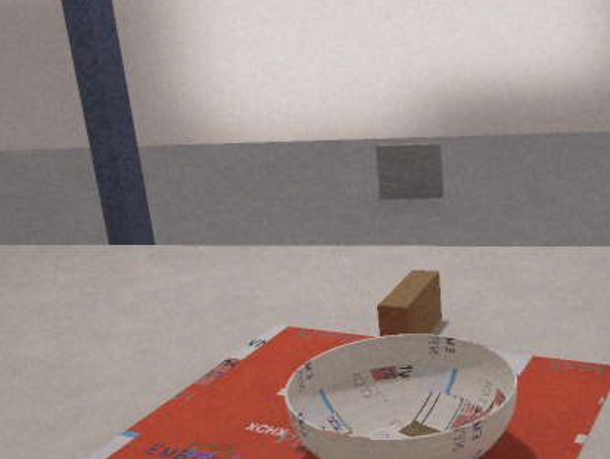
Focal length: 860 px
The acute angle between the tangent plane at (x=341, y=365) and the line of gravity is 12 degrees.
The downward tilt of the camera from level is 16 degrees.
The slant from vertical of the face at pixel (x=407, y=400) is 52 degrees.
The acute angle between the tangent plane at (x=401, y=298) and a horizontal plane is 1 degree.
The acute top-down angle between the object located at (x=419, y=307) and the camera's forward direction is 27 degrees.
